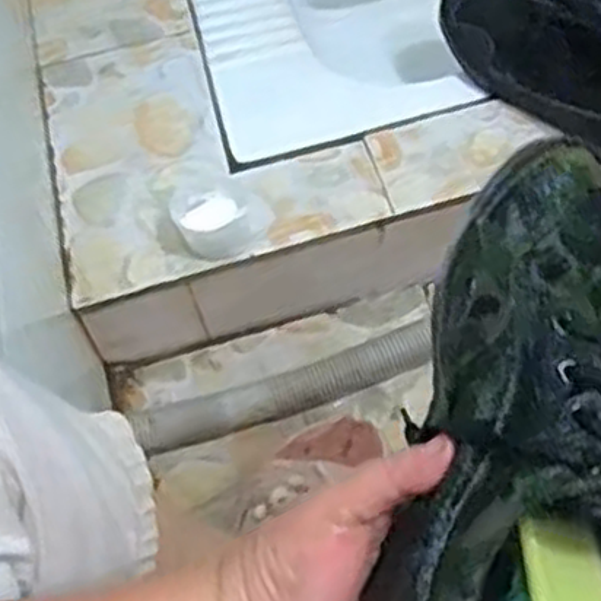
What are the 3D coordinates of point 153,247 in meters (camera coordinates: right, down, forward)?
(-0.117, -0.045, 0.802)

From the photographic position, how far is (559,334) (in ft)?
1.199

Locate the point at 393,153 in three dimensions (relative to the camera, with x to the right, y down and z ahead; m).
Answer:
(0.080, -0.126, 0.823)

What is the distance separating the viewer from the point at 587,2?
0.824 metres

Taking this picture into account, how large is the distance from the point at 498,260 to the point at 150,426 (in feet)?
1.548

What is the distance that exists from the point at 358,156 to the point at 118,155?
0.694 ft

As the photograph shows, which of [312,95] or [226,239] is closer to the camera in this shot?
[226,239]

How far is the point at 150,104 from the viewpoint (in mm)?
899

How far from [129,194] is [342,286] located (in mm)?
198

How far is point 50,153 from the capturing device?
2.857ft

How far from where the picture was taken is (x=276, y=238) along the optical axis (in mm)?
782

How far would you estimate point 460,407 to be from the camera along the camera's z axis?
1.206ft

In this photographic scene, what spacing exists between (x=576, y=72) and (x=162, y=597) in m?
0.604

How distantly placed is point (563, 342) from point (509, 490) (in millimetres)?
61

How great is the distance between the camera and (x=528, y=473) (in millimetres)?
341

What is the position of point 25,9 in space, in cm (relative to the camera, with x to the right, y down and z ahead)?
(-27.0, -28.8, 95.9)

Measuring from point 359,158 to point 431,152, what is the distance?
6.3cm

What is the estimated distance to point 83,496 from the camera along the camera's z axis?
45.9 centimetres

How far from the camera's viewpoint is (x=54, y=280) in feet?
2.595
